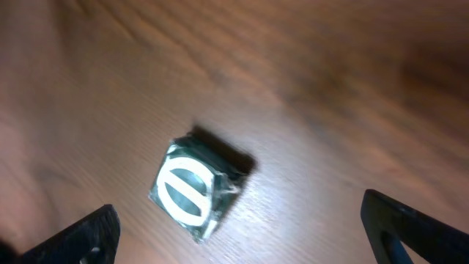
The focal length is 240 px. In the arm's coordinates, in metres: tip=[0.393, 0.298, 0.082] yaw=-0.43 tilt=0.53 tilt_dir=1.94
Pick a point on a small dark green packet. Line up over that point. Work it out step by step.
Small dark green packet: pixel (196, 189)
Spot straight below the gripper: (279, 170)
Gap right in the picture ≈ -0.054 m
Gap up in the picture ≈ -0.014 m
Picture right, in the arm's axes = (cos(yaw), sin(yaw)) = (cos(-0.43), sin(-0.43)) = (0.909, -0.417)
Picture up, in the arm's axes = (-sin(yaw), cos(yaw)) = (0.417, 0.909)
Move = gap right × picture right + gap up × picture up = -0.054 × (0.909, -0.417) + (-0.014) × (0.417, 0.909) = (-0.055, 0.010) m
Goal = tip + move = (0.393, 0.298) + (-0.055, 0.010) = (0.338, 0.308) m
Distance to move = √((-0.055)² + 0.010²) = 0.056 m
Lined up already (within 0.02 m)? 0.056 ≥ 0.02, so no
